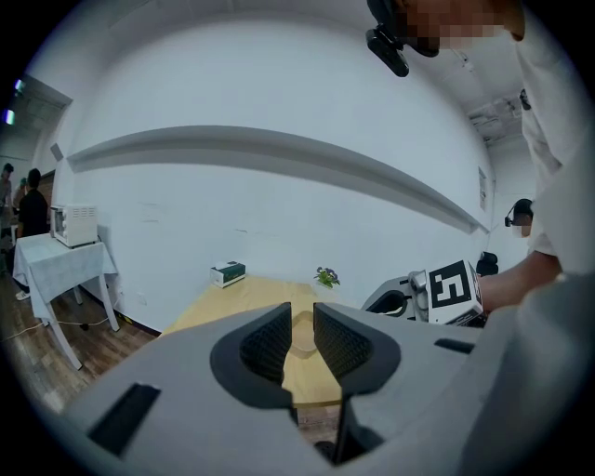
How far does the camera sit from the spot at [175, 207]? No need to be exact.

64 centimetres

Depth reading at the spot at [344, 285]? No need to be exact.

86 centimetres

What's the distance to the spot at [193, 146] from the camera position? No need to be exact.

61 centimetres

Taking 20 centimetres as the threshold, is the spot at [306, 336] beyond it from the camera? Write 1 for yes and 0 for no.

1

